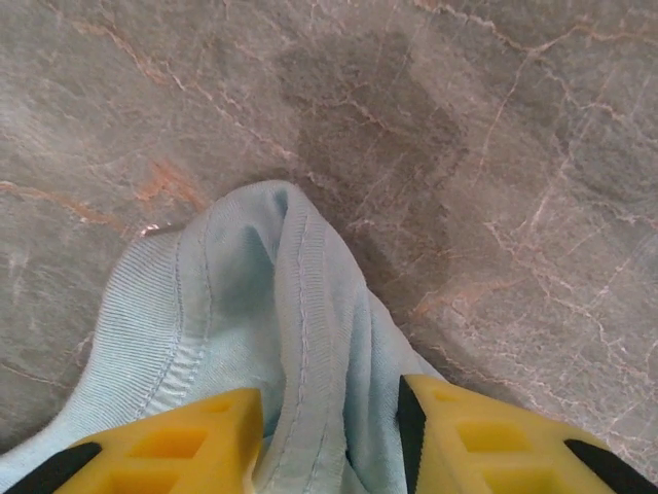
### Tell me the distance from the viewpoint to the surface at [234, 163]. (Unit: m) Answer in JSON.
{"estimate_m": 0.096}

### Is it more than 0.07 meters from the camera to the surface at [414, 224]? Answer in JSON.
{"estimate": true}

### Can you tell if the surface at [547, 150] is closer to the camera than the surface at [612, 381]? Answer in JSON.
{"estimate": true}

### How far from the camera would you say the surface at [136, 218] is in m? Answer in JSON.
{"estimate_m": 0.102}

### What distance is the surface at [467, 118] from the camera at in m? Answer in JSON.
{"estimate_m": 0.090}

